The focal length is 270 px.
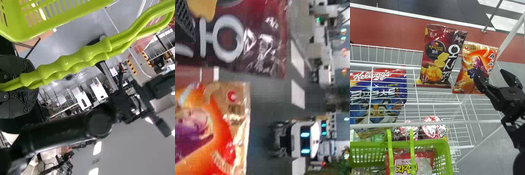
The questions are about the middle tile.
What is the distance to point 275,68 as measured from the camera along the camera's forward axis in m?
0.33

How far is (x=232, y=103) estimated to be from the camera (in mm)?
330

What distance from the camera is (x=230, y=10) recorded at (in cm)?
31.8

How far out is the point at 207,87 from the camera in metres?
0.32

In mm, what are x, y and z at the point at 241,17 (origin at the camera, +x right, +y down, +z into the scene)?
(-22, -79, 320)

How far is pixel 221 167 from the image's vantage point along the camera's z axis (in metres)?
0.29

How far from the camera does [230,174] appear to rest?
30.1cm

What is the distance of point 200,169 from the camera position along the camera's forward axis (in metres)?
0.28

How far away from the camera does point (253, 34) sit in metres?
0.32

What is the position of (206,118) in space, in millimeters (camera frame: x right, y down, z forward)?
(-59, 34, 301)

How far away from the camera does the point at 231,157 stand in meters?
0.31
